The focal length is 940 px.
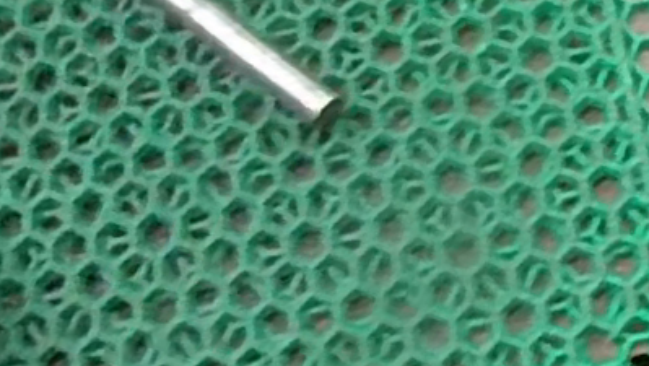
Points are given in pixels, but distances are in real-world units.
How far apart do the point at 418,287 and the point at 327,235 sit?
0.096 ft

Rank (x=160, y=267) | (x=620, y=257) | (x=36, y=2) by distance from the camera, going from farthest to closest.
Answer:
(x=36, y=2), (x=160, y=267), (x=620, y=257)

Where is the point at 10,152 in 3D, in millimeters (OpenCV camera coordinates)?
(-87, -9, 290)

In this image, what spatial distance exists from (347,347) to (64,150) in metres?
0.101

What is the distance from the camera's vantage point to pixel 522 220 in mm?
252

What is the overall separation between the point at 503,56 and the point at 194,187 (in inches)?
3.72

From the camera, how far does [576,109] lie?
256 millimetres

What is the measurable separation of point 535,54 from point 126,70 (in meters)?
0.118

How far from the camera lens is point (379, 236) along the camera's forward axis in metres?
0.260

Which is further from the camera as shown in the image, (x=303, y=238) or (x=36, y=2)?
(x=36, y=2)

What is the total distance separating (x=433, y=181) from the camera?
0.858 feet

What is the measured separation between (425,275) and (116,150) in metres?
0.096

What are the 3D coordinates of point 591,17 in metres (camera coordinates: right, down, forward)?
(0.076, -0.048, 0.263)

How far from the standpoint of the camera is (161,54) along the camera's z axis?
290 millimetres

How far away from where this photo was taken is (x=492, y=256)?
25.1 centimetres

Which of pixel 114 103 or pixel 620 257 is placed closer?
pixel 620 257

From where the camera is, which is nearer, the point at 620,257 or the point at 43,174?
the point at 620,257

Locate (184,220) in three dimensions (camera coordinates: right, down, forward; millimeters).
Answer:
(-37, 10, 273)

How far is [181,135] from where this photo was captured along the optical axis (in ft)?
0.918

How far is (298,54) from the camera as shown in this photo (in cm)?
27.8

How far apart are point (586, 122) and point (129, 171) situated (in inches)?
5.10

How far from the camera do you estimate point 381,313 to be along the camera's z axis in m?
0.254

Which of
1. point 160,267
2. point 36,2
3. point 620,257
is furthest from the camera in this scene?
point 36,2
